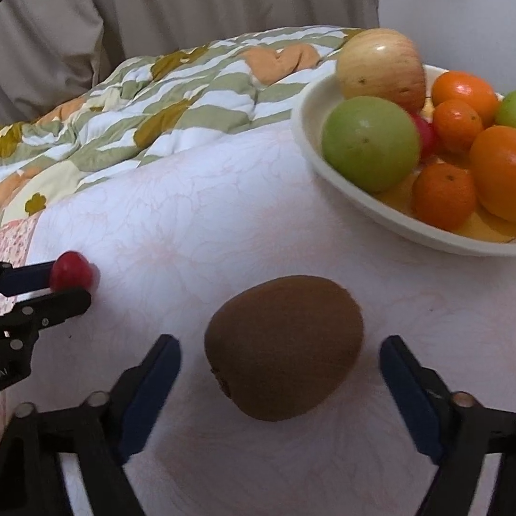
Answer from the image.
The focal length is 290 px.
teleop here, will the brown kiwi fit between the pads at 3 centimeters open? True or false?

false

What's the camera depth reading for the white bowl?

18.4 centimeters

